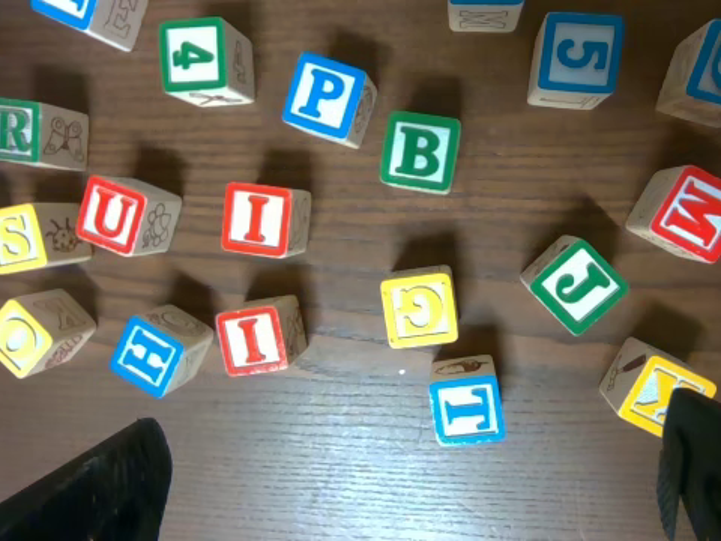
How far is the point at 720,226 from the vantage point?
179 millimetres

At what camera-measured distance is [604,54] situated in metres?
0.181

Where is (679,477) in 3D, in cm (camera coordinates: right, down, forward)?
(5.9, 3.8, 8.5)

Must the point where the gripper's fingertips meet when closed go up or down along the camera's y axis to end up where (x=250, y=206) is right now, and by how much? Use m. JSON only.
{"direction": "up", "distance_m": 0.062}

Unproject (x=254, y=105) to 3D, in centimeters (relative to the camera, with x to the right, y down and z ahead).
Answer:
(-5.1, -8.1, 24.3)

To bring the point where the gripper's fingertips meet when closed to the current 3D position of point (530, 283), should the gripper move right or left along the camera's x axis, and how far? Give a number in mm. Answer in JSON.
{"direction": "right", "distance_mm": 63}

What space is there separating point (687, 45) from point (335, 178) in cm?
16.2

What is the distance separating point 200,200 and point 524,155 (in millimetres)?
162

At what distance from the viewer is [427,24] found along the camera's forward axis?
0.222 metres

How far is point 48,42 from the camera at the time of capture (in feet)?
0.857

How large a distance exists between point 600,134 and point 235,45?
6.66 inches

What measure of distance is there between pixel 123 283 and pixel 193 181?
6.8 centimetres

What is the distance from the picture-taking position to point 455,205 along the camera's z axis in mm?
229

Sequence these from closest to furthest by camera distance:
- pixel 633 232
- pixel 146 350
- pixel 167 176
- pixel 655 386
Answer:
pixel 655 386 < pixel 633 232 < pixel 146 350 < pixel 167 176

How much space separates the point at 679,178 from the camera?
0.181 meters

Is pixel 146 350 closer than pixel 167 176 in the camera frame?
Yes

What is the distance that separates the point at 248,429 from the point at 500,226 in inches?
6.62

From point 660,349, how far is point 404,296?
124 millimetres

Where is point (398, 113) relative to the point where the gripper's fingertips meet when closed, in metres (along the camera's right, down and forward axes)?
(0.008, -0.099, 0.105)

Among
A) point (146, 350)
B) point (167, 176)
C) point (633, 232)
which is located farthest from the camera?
point (167, 176)

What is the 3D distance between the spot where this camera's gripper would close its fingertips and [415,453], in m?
0.165

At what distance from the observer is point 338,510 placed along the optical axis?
26.0 cm

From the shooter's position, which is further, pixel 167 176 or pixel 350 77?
pixel 167 176

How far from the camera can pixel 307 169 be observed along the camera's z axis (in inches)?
9.51

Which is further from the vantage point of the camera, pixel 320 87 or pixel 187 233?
pixel 187 233

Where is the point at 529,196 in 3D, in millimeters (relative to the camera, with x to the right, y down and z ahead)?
(79, -35, 222)

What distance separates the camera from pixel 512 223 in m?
0.224
